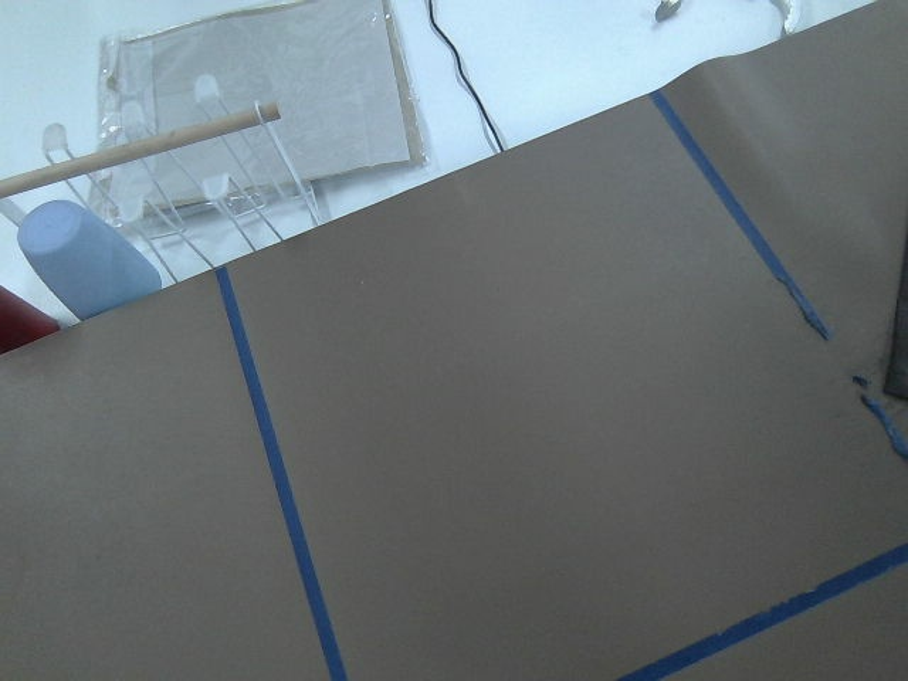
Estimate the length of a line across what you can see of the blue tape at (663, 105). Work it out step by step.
Actual span: about 25.5 cm
Edges: (653, 92), (827, 339)
Span in pixels = sqrt((827 - 653)^2 + (339 - 92)^2) = 302 px
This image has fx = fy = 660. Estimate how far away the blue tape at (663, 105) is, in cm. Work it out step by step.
Depth = focal length * actual span / span in pixels = 660 * 25.5 / 302 = 55.7 cm
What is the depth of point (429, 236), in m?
0.546
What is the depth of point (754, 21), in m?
0.728
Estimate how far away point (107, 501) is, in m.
0.488
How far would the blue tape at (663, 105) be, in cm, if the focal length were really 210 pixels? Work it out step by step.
Depth = focal length * actual span / span in pixels = 210 * 25.5 / 302 = 17.7 cm
